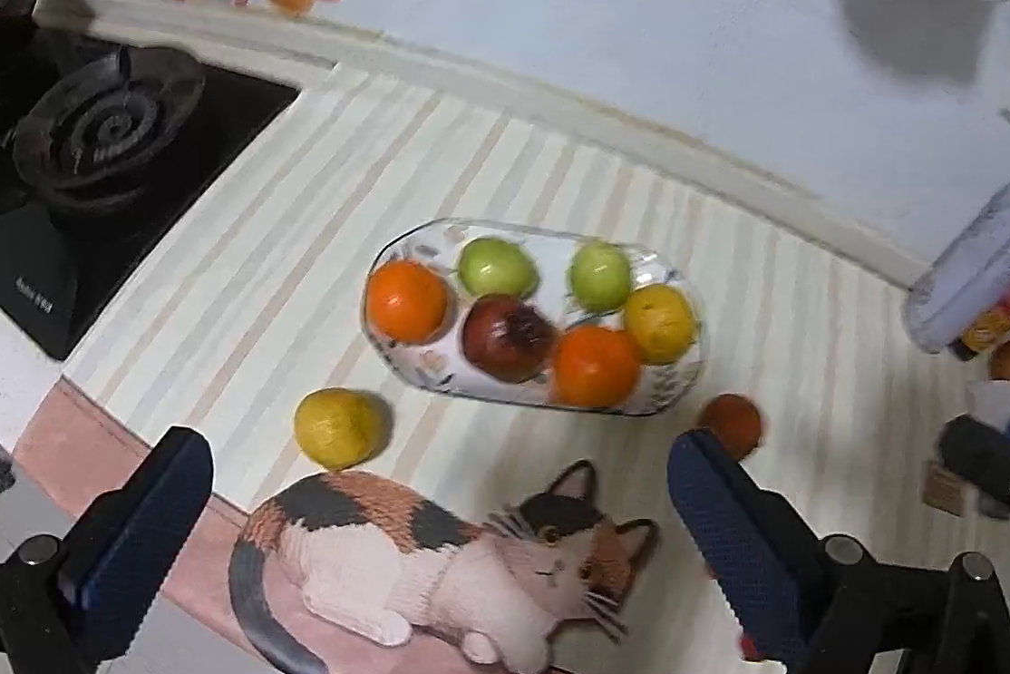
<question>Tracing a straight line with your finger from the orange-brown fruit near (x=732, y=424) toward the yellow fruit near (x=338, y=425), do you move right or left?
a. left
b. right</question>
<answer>a</answer>
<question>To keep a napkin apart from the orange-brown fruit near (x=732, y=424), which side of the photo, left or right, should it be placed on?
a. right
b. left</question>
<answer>b</answer>
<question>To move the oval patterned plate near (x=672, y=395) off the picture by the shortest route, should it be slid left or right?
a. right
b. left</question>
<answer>a</answer>
